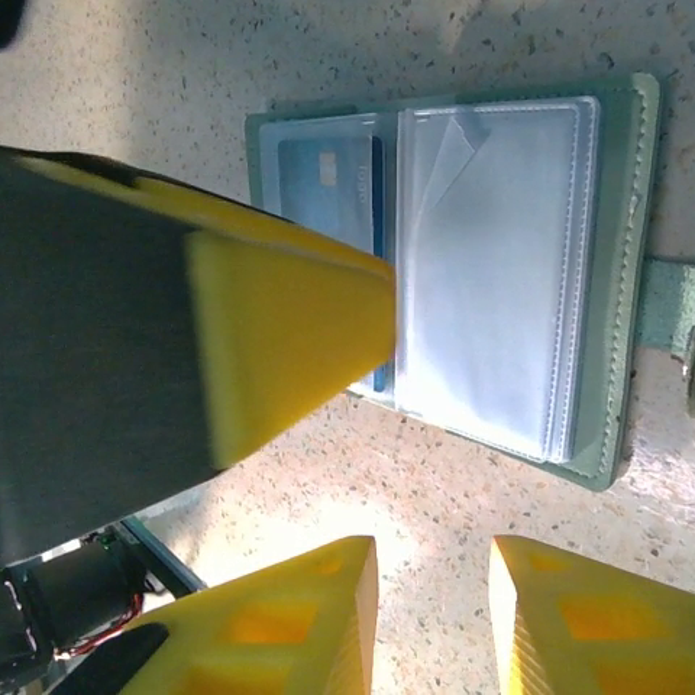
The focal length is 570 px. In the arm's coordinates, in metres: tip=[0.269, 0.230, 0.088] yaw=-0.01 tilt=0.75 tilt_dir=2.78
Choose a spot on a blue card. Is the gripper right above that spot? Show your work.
Blue card: at (329, 181)
Spot straight below the gripper: (617, 438)
Offset right in the picture ≈ -0.103 m
Offset up in the picture ≈ 0.070 m
Picture right, in the arm's axes = (cos(yaw), sin(yaw)) = (cos(-0.01), sin(-0.01)) = (1.000, -0.010)
Picture up, in the arm's axes = (-sin(yaw), cos(yaw)) = (0.010, 1.000)
Move = offset right * picture right + offset up * picture up = -0.103 * (1.000, -0.010) + 0.070 * (0.010, 1.000) = (-0.102, 0.071) m
New position = tip + move = (0.269, 0.230) + (-0.102, 0.071) = (0.167, 0.301) m
Length of the move = sqrt((-0.102)^2 + 0.071^2) = 0.124 m
Lined up (within 0.02 m)? 0.124 >= 0.02, so no
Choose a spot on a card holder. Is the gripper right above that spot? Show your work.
Card holder: at (498, 275)
Spot straight below the gripper: (617, 438)
Offset right in the picture ≈ -0.034 m
Offset up in the picture ≈ 0.041 m
Picture right, in the arm's axes = (cos(yaw), sin(yaw)) = (cos(-0.01), sin(-0.01)) = (1.000, -0.010)
Picture up, in the arm's axes = (-sin(yaw), cos(yaw)) = (0.010, 1.000)
Move = offset right * picture right + offset up * picture up = -0.034 * (1.000, -0.010) + 0.041 * (0.010, 1.000) = (-0.034, 0.041) m
New position = tip + move = (0.269, 0.230) + (-0.034, 0.041) = (0.235, 0.271) m
Length of the move = sqrt((-0.034)^2 + 0.041^2) = 0.053 m
Lined up (within 0.02 m)? 0.053 >= 0.02, so no
